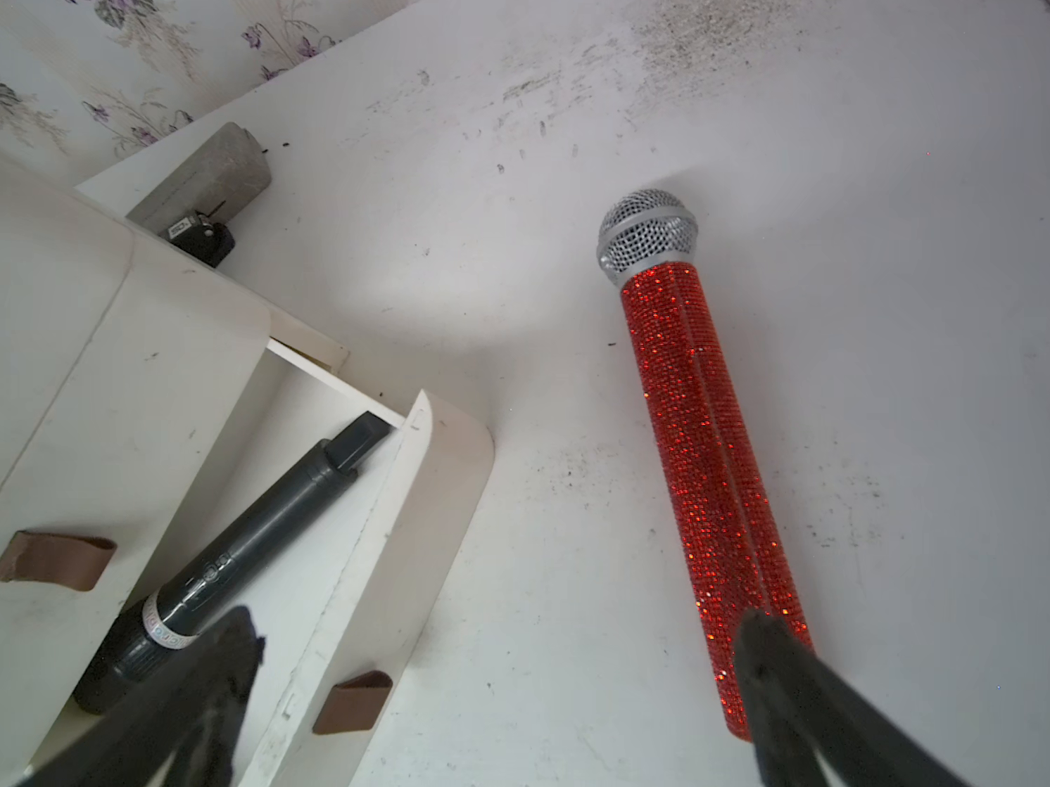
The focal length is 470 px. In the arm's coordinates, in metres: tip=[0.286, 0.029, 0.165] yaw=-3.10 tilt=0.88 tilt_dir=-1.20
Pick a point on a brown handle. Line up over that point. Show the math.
Brown handle: at (44, 558)
Where the gripper would land: (607, 589)
Offset right in the picture: about -0.227 m
Offset up in the picture: about 0.011 m
Picture right, in the arm's axes = (cos(yaw), sin(yaw)) = (cos(-3.10), sin(-3.10)) = (-0.999, -0.042)
Picture up, in the arm's axes = (-sin(yaw), cos(yaw)) = (0.042, -0.999)
Move = offset right * picture right + offset up * picture up = -0.227 * (-0.999, -0.042) + 0.011 * (0.042, -0.999) = (0.227, -0.001) m
Target = tip + move = (0.286, 0.029) + (0.227, -0.001) = (0.513, 0.028) m
Distance to move = sqrt(0.227^2 + (-0.001)^2) = 0.227 m
Lined up already (within 0.02 m)? 0.227 >= 0.02, so no
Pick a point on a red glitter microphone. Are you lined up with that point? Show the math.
Red glitter microphone: at (645, 250)
Where the gripper would land: (607, 589)
Offset right in the picture: about 0.036 m
Offset up in the picture: about 0.147 m
Picture right, in the arm's axes = (cos(yaw), sin(yaw)) = (cos(-3.10), sin(-3.10)) = (-0.999, -0.042)
Picture up, in the arm's axes = (-sin(yaw), cos(yaw)) = (0.042, -0.999)
Move = offset right * picture right + offset up * picture up = 0.036 * (-0.999, -0.042) + 0.147 * (0.042, -0.999) = (-0.030, -0.148) m
Target = tip + move = (0.286, 0.029) + (-0.030, -0.148) = (0.256, -0.119) m
Distance to move = sqrt((-0.030)^2 + (-0.148)^2) = 0.151 m
Lined up (within 0.02 m)? 0.151 >= 0.02, so no
